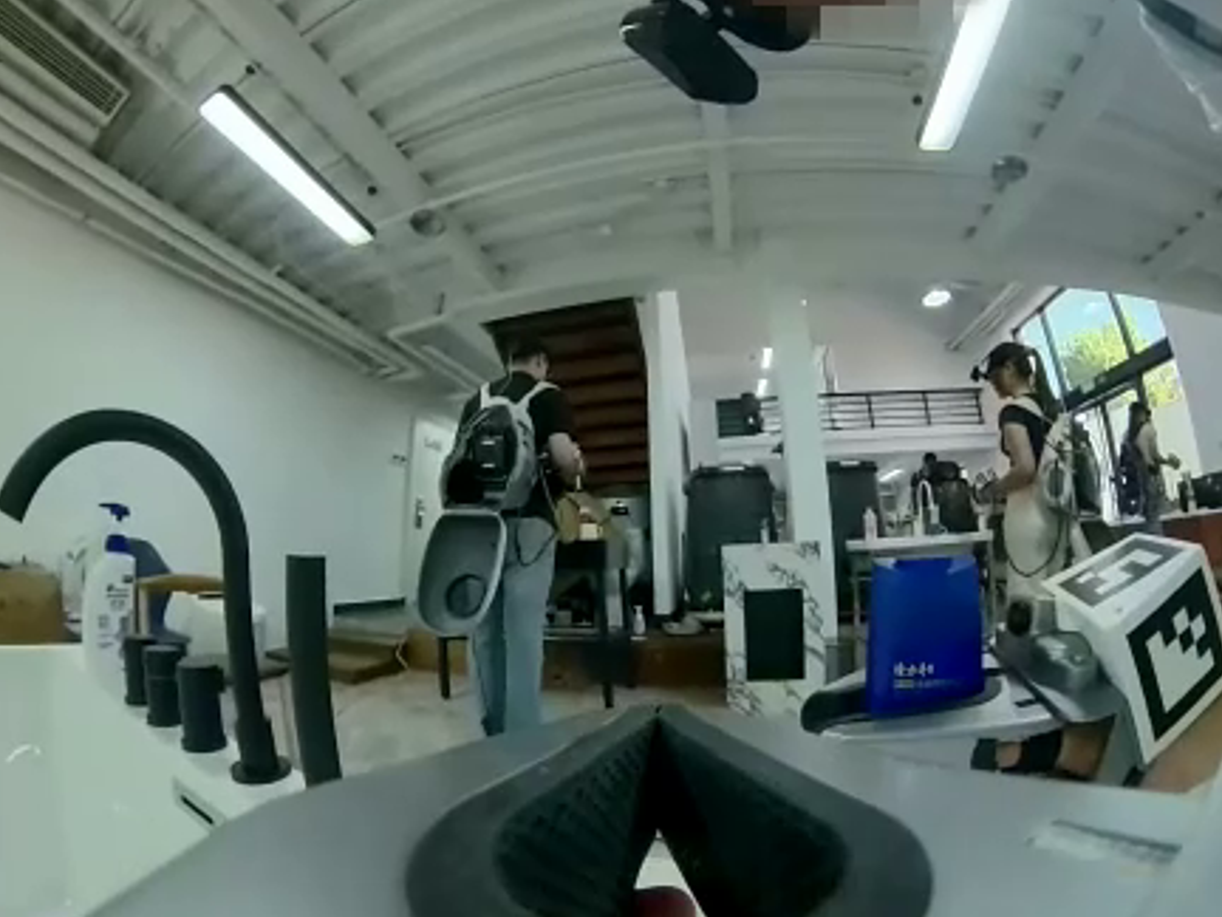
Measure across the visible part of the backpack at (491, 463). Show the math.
Actual span ≈ 41.7 cm
Edges: (484, 508), (503, 394)
Apparent span = sqrt((503 - 484)^2 + (508 - 394)^2) = 116 px
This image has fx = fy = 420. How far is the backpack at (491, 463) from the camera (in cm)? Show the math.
Depth = focal length * actual span / apparent span = 420 * 41.7 / 116 = 151.0 cm
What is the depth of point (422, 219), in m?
1.83
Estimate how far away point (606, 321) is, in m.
3.32
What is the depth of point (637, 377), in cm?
371.1
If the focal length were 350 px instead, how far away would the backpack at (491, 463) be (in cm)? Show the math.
Depth = focal length * actual span / apparent span = 350 * 41.7 / 116 = 125.8 cm
